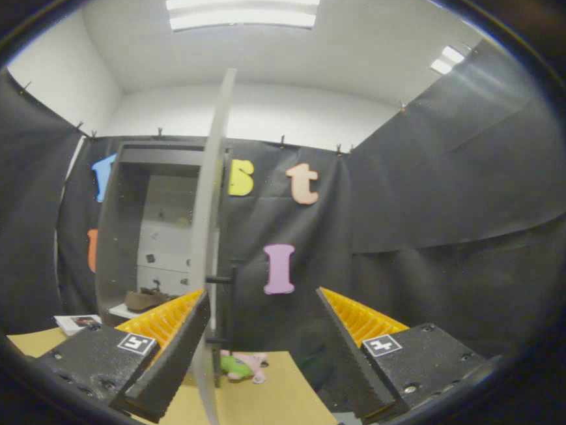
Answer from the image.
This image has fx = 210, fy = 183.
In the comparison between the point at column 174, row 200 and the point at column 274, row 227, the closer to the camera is the point at column 174, row 200.
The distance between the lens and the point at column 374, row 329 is 4 inches.
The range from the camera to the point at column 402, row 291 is 29 inches.
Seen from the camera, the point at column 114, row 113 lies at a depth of 61 inches.
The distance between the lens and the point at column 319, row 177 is 49 inches.
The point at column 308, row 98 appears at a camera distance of 78 inches.
